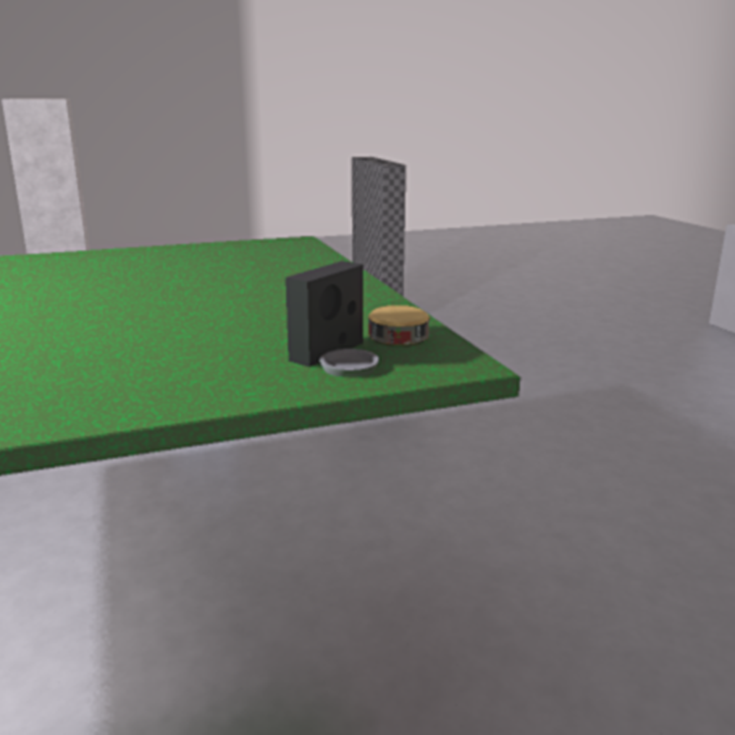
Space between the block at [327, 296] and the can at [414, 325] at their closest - 13 millimeters
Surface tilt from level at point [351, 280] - 90 deg
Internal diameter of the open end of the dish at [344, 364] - 64 millimeters
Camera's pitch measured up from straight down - 68 deg
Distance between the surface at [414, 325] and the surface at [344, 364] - 121 millimeters
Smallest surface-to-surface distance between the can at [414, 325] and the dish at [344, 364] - 56 millimeters
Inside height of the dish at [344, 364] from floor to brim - 9 millimeters
